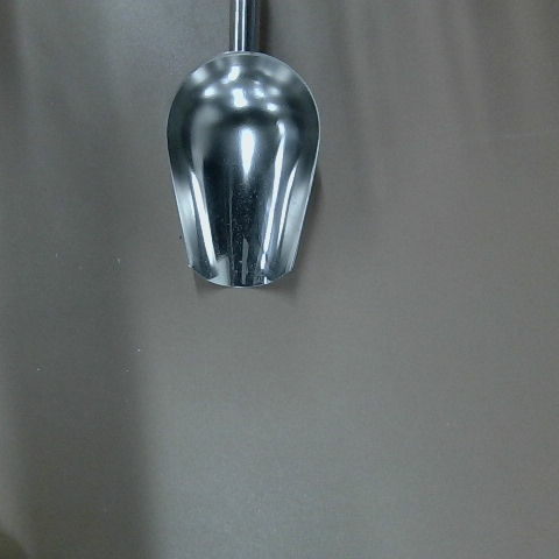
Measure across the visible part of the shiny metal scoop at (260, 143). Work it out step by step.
Real span ≈ 9.4 cm
Opposite edges: (168, 143), (318, 143)
Span in pixels = 318 − 168 = 150 px
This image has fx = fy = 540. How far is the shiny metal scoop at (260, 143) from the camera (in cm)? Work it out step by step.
Depth = focal length × real span ÷ span in pixels = 540 × 9.4 ÷ 150 = 33.8 cm
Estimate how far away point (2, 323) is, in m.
0.37
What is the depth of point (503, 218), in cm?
37.1
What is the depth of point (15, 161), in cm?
37.4
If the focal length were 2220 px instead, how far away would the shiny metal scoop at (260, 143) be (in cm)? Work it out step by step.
Depth = focal length × real span ÷ span in pixels = 2220 × 9.4 ÷ 150 = 139.1 cm
